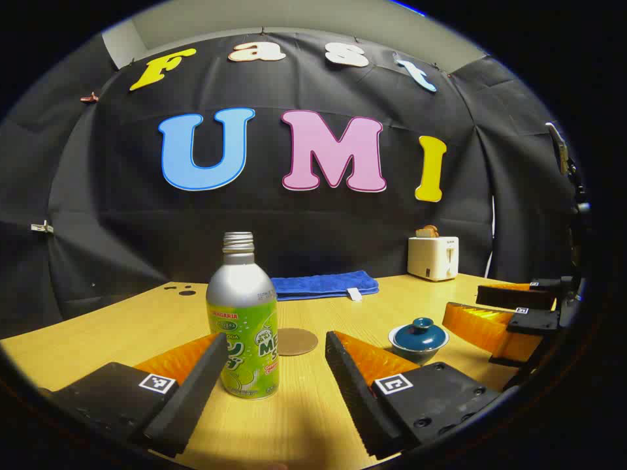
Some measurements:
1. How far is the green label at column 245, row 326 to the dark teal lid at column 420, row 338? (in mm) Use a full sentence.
The real-world distance between the green label at column 245, row 326 and the dark teal lid at column 420, row 338 is approximately 174 millimeters.
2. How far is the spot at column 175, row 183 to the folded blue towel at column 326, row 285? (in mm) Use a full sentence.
The real-world distance between the spot at column 175, row 183 and the folded blue towel at column 326, row 285 is approximately 530 millimeters.
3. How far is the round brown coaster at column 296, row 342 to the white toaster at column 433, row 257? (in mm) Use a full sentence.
The real-world distance between the round brown coaster at column 296, row 342 and the white toaster at column 433, row 257 is approximately 544 millimeters.
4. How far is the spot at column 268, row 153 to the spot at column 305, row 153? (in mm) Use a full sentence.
The real-world distance between the spot at column 268, row 153 and the spot at column 305, row 153 is approximately 100 millimeters.
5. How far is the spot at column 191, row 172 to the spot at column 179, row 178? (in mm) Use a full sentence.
The real-world distance between the spot at column 191, row 172 and the spot at column 179, row 178 is approximately 38 millimeters.
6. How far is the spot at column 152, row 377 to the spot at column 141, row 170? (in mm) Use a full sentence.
The real-world distance between the spot at column 152, row 377 and the spot at column 141, row 170 is approximately 642 millimeters.
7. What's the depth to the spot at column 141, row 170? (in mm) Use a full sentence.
The spot at column 141, row 170 lies at roughly 428 millimeters from the camera.
